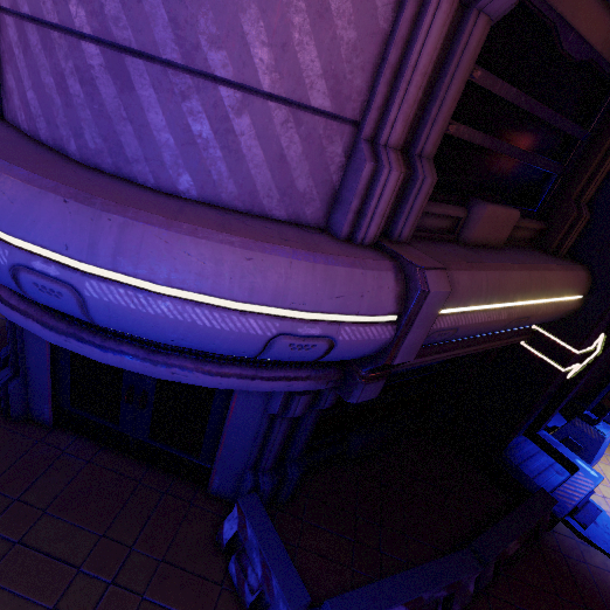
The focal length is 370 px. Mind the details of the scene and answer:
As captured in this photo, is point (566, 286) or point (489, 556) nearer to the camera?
point (489, 556)

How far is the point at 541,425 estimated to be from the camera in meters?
9.37

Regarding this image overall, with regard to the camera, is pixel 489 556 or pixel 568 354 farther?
pixel 568 354

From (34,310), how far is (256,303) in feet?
7.85

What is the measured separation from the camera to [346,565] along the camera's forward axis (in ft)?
18.7

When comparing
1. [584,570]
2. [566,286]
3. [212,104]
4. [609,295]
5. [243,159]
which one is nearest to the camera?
[212,104]

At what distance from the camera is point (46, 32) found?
3151 millimetres

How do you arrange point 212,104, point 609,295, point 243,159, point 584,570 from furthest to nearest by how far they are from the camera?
point 584,570, point 609,295, point 243,159, point 212,104

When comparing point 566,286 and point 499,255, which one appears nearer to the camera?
point 499,255

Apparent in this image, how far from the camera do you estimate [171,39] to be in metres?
2.85

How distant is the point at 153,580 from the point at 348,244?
4.91 metres

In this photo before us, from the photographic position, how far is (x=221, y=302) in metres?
2.96

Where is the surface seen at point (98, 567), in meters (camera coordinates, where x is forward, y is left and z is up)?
(4.68, 2.66, -3.37)

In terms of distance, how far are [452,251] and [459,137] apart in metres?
1.34

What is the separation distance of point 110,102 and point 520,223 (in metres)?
5.88

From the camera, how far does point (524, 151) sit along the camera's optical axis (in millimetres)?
5374

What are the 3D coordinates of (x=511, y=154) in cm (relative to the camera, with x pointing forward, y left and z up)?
(525, -281, 206)

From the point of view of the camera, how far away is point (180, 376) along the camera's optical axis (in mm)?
3637

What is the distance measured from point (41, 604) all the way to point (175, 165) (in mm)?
5177

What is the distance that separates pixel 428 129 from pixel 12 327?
20.0 feet

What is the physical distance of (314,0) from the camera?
2.85m

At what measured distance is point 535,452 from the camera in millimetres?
9174

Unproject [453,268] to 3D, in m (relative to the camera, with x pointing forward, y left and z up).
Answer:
(4.18, -1.63, 0.40)
